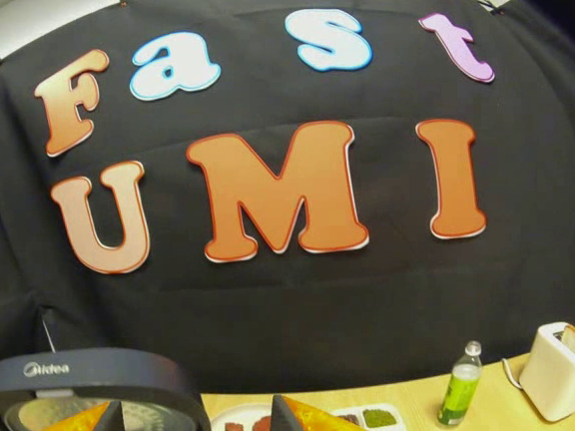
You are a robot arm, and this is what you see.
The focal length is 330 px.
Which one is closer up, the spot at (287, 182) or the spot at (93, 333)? the spot at (287, 182)
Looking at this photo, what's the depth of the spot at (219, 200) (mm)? 688 millimeters
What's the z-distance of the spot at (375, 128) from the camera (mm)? 630 millimeters
